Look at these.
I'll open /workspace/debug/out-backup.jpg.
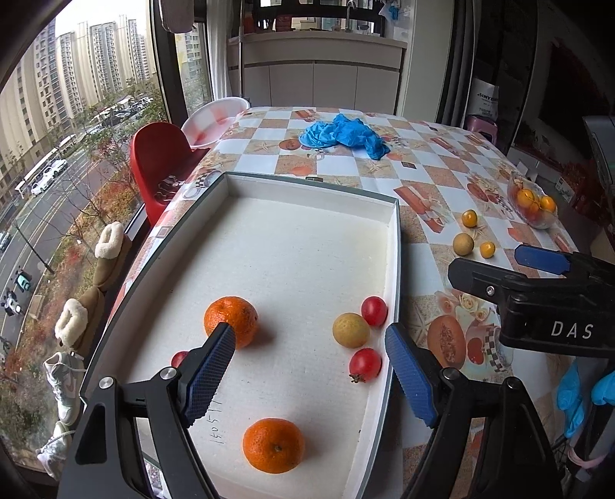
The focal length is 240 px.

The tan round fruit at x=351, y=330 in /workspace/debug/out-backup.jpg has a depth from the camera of 158 millimetres.
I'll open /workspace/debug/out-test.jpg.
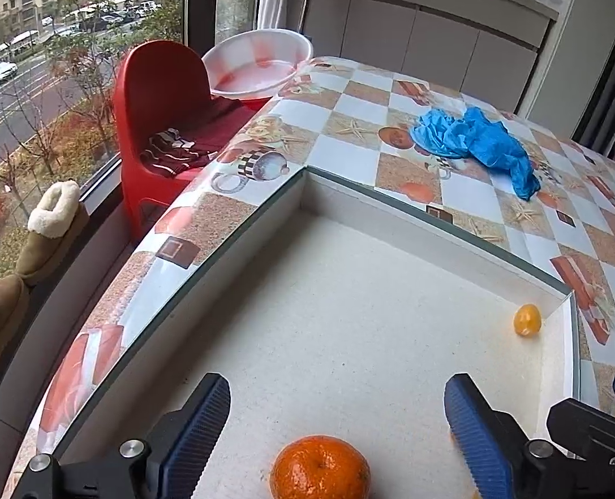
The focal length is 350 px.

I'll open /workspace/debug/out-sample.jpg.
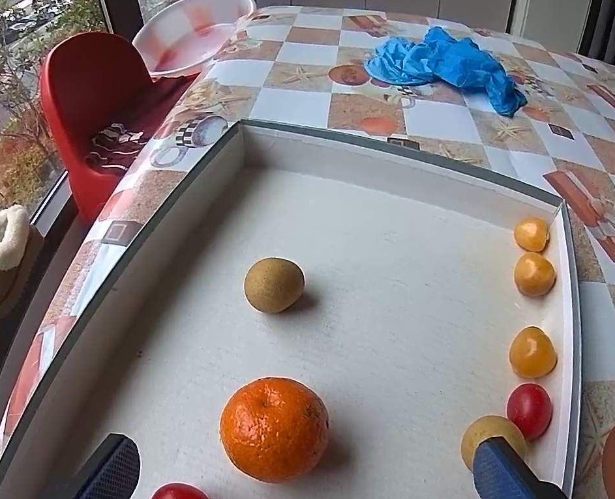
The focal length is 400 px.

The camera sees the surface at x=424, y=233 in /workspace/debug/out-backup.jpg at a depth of 254 millimetres.
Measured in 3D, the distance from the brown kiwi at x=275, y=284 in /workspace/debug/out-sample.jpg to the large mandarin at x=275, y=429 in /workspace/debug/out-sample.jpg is 72 millimetres.
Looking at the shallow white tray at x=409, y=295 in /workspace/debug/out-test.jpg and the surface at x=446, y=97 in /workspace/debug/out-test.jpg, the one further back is the surface at x=446, y=97 in /workspace/debug/out-test.jpg.
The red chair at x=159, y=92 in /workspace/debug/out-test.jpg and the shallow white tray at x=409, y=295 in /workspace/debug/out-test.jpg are 800 millimetres apart.
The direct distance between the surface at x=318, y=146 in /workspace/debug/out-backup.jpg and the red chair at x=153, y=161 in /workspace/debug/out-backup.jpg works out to 687 millimetres.
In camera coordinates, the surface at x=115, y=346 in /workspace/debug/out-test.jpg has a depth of 164 millimetres.
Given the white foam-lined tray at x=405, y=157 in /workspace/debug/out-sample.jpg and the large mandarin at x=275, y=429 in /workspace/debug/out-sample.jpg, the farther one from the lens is the white foam-lined tray.
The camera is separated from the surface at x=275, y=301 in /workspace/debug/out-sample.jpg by 179 millimetres.
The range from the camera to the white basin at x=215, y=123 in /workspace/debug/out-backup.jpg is 1109 millimetres.
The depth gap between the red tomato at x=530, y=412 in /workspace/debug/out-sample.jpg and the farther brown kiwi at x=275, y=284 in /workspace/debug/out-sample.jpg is 40 millimetres.
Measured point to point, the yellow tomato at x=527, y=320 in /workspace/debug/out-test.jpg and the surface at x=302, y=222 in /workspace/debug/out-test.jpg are 168 millimetres apart.
